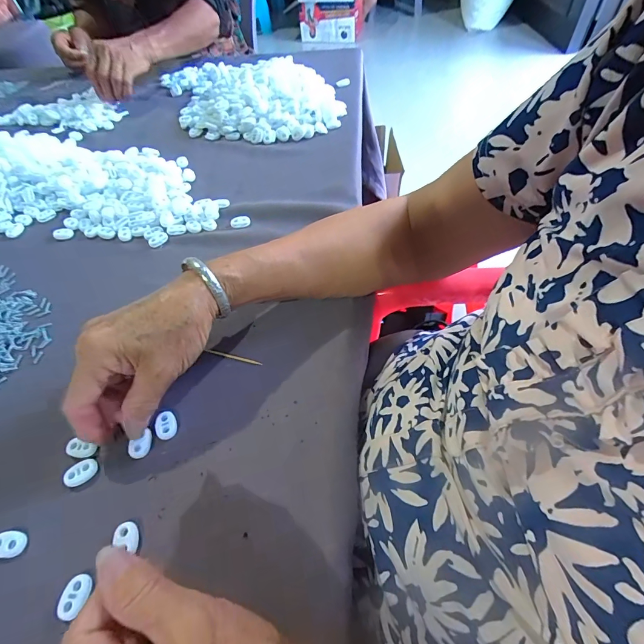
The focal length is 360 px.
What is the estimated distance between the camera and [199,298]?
258mm

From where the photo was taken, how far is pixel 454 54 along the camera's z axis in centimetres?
224.6

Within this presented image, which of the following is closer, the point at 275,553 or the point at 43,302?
the point at 275,553

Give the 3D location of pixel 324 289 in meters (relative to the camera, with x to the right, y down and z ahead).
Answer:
(0.002, -0.028, 0.320)

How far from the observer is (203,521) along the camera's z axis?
24.0 centimetres

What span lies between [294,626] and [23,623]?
0.540ft

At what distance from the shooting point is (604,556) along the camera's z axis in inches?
5.20

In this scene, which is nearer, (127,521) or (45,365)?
(127,521)

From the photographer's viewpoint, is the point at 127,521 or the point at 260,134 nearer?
the point at 127,521

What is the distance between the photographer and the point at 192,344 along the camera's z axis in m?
0.262

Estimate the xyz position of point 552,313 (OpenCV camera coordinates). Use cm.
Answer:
(11.4, -0.4, 17.6)

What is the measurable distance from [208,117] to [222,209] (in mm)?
219

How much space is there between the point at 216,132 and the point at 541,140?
1.547ft

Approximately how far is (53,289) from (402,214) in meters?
0.365

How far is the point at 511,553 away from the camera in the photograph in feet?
0.585

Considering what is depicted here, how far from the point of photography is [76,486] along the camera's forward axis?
25.8 centimetres

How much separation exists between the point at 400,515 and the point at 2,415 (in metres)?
0.327

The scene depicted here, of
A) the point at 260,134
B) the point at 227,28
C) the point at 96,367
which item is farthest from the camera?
the point at 227,28

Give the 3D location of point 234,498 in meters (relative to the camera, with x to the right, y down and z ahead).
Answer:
(-0.061, 0.123, 0.247)

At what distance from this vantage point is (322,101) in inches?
22.71

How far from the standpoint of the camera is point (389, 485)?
24.0 cm

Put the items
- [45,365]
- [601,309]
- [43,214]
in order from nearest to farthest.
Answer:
1. [601,309]
2. [45,365]
3. [43,214]

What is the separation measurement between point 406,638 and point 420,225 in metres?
0.304
